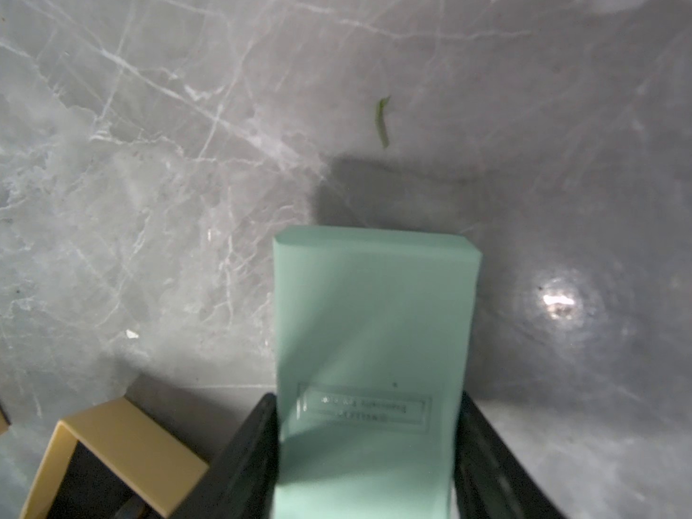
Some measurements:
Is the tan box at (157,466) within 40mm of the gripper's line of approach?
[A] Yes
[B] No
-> B
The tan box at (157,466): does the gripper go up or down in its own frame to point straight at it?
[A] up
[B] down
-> B
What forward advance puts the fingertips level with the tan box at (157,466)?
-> 8mm
